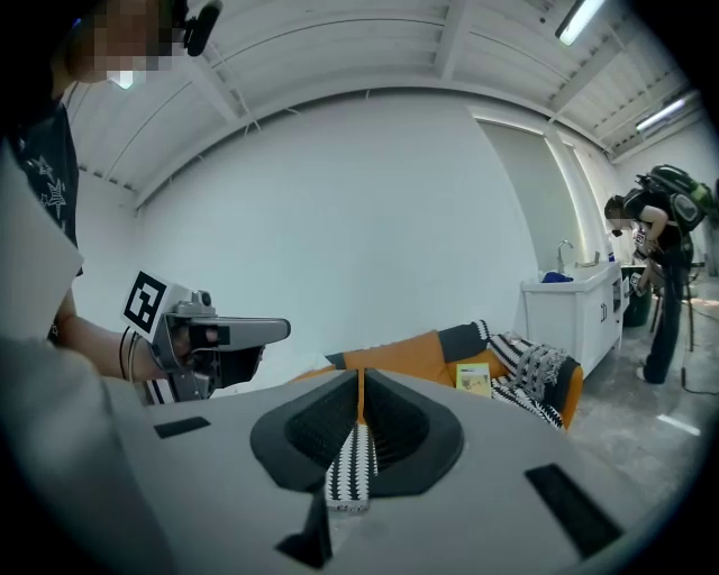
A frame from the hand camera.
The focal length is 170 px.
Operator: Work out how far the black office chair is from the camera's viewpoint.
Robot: not in the image
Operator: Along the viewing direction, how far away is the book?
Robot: 66.7 cm
